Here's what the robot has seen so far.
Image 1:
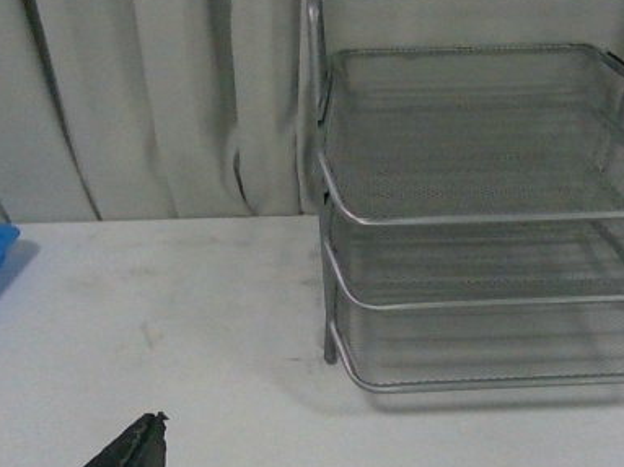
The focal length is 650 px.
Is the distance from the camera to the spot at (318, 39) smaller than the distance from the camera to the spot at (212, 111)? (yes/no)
yes
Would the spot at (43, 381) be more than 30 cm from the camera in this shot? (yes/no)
yes
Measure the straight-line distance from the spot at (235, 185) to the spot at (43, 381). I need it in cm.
In the real scene, the spot at (235, 185) and the spot at (43, 381) are separated by 29.8 cm, point to point.
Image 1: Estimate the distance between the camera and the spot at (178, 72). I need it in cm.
From the lens, the spot at (178, 72) is about 66.6 cm away.
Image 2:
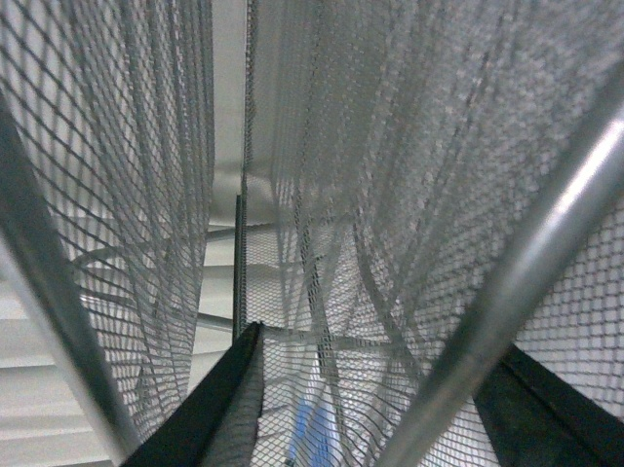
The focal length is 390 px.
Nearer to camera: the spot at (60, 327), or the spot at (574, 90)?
Of the spot at (60, 327) and the spot at (574, 90), the lower depth value goes to the spot at (60, 327).
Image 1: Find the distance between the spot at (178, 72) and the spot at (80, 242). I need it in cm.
In the real scene, the spot at (178, 72) and the spot at (80, 242) are separated by 22.2 cm, point to point.
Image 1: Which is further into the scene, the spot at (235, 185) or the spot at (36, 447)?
Comparing the spot at (235, 185) with the spot at (36, 447), the object at greater depth is the spot at (235, 185).
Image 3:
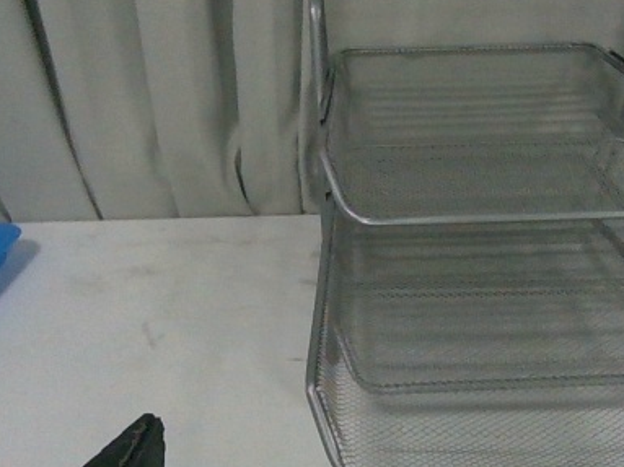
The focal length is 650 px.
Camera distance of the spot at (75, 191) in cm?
Measured from the camera, the spot at (75, 191) is 75.6 cm away.
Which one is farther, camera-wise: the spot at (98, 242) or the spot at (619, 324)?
Of the spot at (98, 242) and the spot at (619, 324), the more remote from the camera is the spot at (98, 242).
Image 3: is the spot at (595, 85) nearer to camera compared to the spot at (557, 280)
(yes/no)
no
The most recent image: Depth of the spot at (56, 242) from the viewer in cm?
The spot at (56, 242) is at a depth of 73.4 cm.
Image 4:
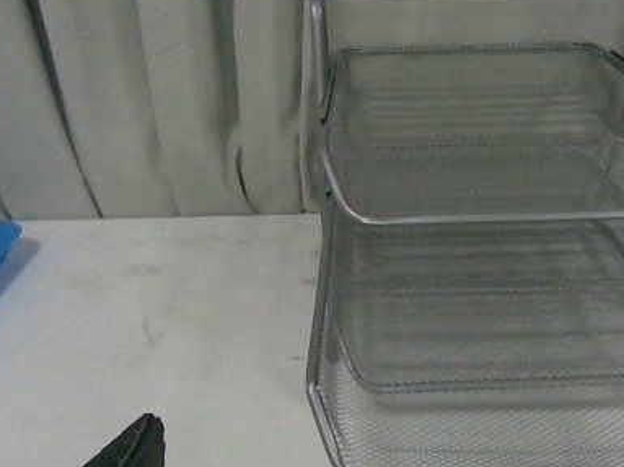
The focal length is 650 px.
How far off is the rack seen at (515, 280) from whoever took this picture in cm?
The range from the camera to the rack seen at (515, 280) is 60.4 cm.
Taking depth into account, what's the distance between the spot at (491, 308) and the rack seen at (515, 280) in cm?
The vector from the spot at (491, 308) to the rack seen at (515, 280) has a length of 5.0 cm.
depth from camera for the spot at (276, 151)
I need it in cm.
The spot at (276, 151) appears at a camera distance of 70.6 cm.
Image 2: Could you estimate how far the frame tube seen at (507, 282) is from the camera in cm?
Looking through the camera, the frame tube seen at (507, 282) is about 8.7 cm away.
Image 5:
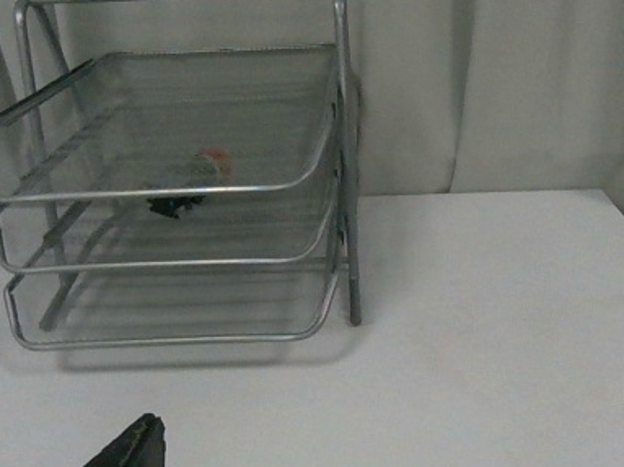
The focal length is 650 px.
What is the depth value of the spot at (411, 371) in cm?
In this image, the depth of the spot at (411, 371) is roughly 51.2 cm.
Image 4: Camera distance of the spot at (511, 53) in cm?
The spot at (511, 53) appears at a camera distance of 69.2 cm.
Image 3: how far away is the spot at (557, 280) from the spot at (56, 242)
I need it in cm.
The 3D distance between the spot at (56, 242) and the spot at (557, 280) comes to 53.4 cm.
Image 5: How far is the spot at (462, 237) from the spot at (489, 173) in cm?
Measured in 3D, the distance from the spot at (462, 237) to the spot at (489, 173) is 12.5 cm.
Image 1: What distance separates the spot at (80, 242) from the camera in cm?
From where the picture was taken, the spot at (80, 242) is about 73.5 cm away.
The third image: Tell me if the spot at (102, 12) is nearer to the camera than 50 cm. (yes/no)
no
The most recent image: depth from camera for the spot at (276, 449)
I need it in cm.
The photo places the spot at (276, 449) at a depth of 44.7 cm.
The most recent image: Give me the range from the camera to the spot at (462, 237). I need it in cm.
The distance from the camera to the spot at (462, 237) is 69.7 cm.
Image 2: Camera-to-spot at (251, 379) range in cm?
The spot at (251, 379) sits 8.5 cm from the camera.
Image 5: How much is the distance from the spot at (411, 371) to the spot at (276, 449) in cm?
The real-world distance between the spot at (411, 371) and the spot at (276, 449) is approximately 13.0 cm.
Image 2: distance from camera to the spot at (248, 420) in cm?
Relative to the camera, the spot at (248, 420) sits at a depth of 8.5 cm.
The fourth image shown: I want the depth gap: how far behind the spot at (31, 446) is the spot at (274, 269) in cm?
The spot at (274, 269) sits deeper in the scene than the spot at (31, 446), by 19.4 cm.
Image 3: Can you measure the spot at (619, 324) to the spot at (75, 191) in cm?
The segment joining the spot at (619, 324) and the spot at (75, 191) has a length of 58.8 cm.
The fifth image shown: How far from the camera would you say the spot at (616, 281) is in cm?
The spot at (616, 281) sits 60.8 cm from the camera.
